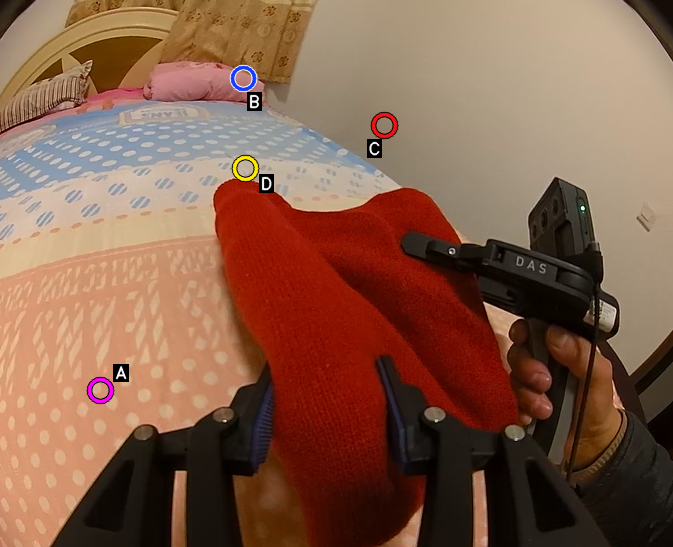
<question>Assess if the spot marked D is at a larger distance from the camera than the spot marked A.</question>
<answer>yes</answer>
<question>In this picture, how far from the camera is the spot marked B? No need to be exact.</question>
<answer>approx. 1.02 m</answer>
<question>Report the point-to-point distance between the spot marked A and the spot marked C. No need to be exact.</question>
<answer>approx. 1.89 m</answer>
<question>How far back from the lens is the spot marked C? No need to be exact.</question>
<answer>approx. 1.62 m</answer>
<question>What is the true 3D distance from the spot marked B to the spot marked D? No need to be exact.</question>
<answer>approx. 0.98 m</answer>
